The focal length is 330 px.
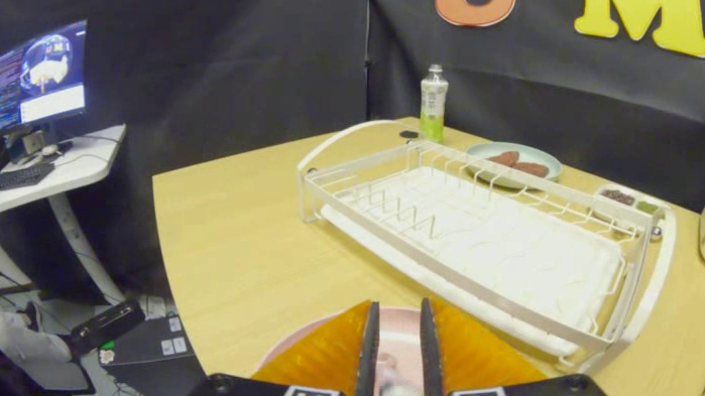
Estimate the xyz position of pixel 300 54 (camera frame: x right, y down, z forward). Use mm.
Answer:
(-174, -487, 885)

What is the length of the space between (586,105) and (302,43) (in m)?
0.823

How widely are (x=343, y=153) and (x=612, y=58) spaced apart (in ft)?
2.321

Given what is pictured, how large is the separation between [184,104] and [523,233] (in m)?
0.857

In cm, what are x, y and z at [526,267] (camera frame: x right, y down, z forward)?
(19.8, 9.7, 33.0)

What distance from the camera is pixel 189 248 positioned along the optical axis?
0.380 m

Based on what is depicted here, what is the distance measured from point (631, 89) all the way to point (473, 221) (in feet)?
1.864

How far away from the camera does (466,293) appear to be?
0.857ft

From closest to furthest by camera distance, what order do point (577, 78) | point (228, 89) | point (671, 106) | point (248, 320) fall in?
point (248, 320) < point (671, 106) < point (577, 78) < point (228, 89)

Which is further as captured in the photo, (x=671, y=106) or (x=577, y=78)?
(x=577, y=78)

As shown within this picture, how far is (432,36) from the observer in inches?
34.79

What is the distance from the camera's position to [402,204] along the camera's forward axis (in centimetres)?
48.9

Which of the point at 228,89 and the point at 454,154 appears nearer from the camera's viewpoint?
the point at 454,154

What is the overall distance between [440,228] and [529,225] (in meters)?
0.131

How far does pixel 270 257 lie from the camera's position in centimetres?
37.5

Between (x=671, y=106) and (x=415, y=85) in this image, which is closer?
(x=671, y=106)

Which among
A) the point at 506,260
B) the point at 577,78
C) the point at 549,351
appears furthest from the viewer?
the point at 577,78

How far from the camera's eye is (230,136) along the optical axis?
883 millimetres

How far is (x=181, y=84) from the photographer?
0.732 metres

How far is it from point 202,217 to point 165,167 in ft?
1.571

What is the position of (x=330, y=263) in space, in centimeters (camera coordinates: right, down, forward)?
(-2.7, 8.6, 36.7)

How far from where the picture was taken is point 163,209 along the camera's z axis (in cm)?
47.1

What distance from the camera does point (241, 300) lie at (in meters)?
0.302
